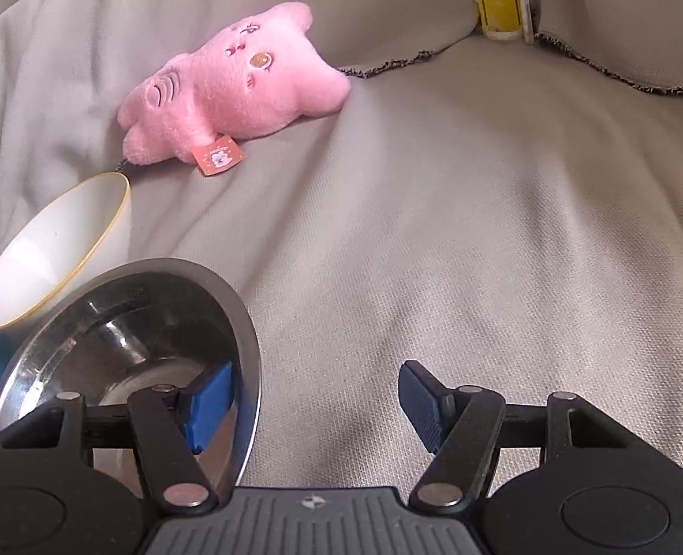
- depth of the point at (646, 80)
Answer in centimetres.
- It's about 29.5 cm away.
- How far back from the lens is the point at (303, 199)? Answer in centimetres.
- I'd say 28.7 cm.
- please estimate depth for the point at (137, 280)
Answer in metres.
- Approximately 0.184 m.
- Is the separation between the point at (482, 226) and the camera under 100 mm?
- no
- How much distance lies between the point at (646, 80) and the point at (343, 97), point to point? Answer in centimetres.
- The distance is about 29.8 cm.
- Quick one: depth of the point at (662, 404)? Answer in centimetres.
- That's 14.5 cm.
